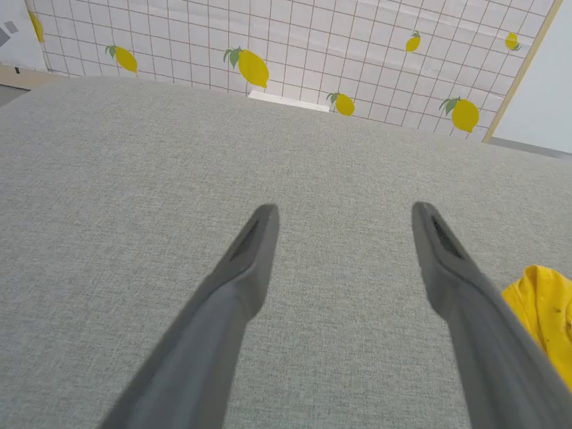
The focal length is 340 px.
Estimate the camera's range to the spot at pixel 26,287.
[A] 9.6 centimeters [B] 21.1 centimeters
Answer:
B
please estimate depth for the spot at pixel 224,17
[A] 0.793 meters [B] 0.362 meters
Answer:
A
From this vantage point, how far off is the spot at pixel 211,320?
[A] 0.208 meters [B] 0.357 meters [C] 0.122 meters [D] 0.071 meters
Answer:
D
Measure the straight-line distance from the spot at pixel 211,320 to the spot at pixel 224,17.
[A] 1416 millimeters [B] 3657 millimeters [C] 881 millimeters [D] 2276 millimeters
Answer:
C
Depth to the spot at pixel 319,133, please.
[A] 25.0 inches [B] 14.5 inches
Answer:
B
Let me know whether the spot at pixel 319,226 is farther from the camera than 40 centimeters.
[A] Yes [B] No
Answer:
B
